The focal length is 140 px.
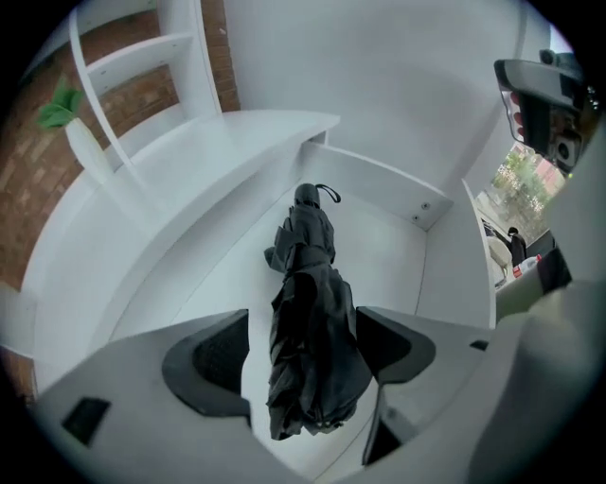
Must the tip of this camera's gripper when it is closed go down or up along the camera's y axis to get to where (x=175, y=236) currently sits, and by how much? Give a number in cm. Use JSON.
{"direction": "up", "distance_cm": 5.6}

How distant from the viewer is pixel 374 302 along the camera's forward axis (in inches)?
6.79

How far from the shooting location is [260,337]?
15.1 cm

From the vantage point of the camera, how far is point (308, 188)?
0.186m

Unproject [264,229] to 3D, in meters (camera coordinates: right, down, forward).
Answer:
(-0.067, -0.019, 0.237)

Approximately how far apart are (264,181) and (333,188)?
0.143m

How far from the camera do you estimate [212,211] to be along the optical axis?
156 mm

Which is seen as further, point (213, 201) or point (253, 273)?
point (253, 273)

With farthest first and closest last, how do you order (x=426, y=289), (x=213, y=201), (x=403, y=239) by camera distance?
1. (x=403, y=239)
2. (x=426, y=289)
3. (x=213, y=201)

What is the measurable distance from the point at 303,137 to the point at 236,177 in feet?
0.373

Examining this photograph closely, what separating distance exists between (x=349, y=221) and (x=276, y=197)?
0.469 ft

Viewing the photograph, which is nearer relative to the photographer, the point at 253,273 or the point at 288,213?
the point at 253,273

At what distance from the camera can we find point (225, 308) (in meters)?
0.169

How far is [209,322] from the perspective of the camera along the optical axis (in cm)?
5.7

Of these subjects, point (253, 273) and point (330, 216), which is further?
point (330, 216)

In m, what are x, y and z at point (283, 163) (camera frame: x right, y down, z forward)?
(-0.036, -0.135, 0.230)

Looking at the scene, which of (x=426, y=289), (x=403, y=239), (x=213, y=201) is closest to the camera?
(x=213, y=201)

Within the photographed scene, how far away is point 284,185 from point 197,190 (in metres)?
0.181

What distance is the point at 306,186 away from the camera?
0.177m

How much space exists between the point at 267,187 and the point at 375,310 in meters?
0.226

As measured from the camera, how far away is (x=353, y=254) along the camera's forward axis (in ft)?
0.688

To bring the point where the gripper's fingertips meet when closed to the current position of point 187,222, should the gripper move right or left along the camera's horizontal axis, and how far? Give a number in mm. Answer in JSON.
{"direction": "left", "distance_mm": 104}

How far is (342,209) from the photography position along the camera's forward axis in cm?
25.8

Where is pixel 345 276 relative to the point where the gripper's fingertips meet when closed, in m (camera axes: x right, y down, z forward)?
(0.049, -0.003, 0.083)

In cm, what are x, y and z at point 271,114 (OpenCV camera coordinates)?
(-6.9, -26.2, 23.7)

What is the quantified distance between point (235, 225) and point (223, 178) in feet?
0.324

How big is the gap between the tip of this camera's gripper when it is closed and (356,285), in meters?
0.099
